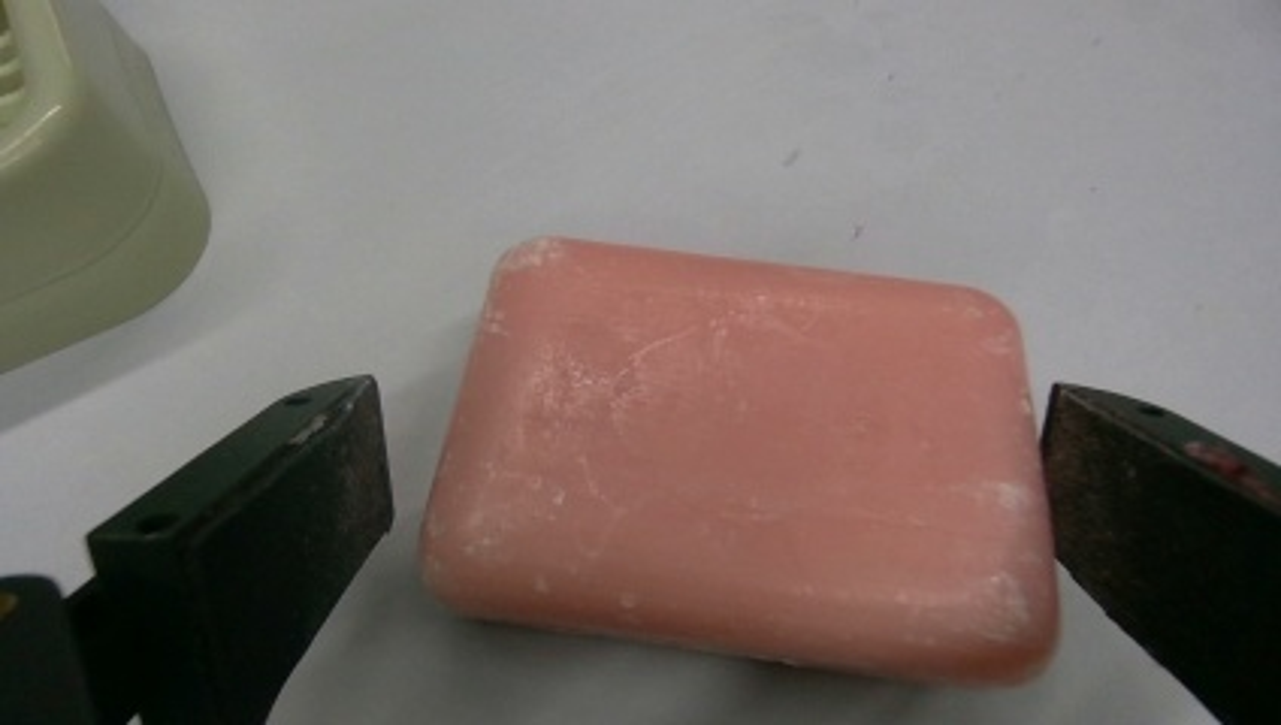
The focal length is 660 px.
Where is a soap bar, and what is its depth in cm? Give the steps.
Pixel: (738, 460)
Edges: (454, 414), (1046, 499)
Span in the image = √((1046 - 454)² + (499 - 414)²) = 598 px
Physical span ≈ 6.9 cm
Distance = focal length · physical span / span in the image = 660 · 6.9 / 598 = 7.6 cm
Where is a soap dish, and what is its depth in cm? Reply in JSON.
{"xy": [74, 194], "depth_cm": 10.1}
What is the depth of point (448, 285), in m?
0.123
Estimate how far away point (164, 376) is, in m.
0.114
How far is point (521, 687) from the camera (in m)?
0.093
